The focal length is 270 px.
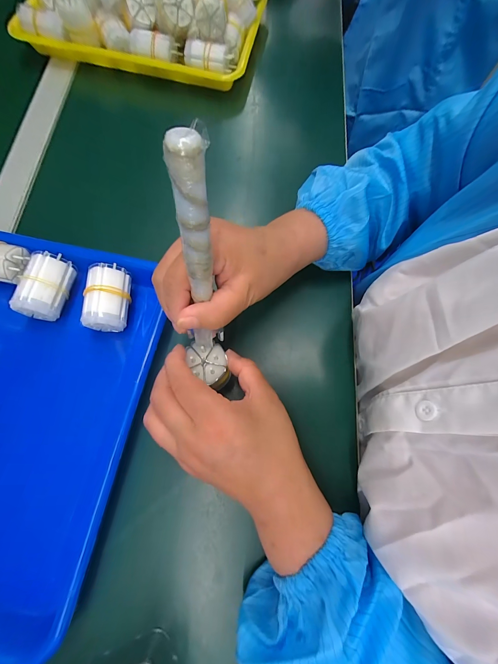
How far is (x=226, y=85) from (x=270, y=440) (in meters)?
0.481

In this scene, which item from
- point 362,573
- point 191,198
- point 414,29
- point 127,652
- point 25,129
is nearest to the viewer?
point 191,198

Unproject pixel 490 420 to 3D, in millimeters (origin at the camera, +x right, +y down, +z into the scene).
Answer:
(126, 46, 137)

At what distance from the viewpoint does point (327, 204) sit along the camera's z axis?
256 mm

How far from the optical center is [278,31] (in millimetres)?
560

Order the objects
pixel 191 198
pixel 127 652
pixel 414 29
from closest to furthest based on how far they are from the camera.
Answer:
pixel 191 198 < pixel 127 652 < pixel 414 29

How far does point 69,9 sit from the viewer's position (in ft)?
1.243

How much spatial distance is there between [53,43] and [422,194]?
0.537 m

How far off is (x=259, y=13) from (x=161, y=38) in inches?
7.20

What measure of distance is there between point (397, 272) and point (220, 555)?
0.922ft

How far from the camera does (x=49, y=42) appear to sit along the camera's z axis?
405 millimetres

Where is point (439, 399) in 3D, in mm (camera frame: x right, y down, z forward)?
(118, 42, 164)

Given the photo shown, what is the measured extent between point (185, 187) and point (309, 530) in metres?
0.221

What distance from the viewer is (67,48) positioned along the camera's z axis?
0.406m

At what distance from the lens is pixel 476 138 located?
20.3 cm

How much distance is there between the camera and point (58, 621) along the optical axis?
0.669 feet

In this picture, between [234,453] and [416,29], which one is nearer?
[234,453]

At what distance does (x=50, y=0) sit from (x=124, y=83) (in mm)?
122

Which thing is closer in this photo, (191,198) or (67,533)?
(191,198)

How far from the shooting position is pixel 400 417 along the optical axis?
0.183 m

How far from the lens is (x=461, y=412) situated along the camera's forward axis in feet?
0.496

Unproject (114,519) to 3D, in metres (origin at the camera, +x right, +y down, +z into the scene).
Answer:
(-0.121, 0.171, 0.251)

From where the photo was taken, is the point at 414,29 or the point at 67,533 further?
the point at 414,29
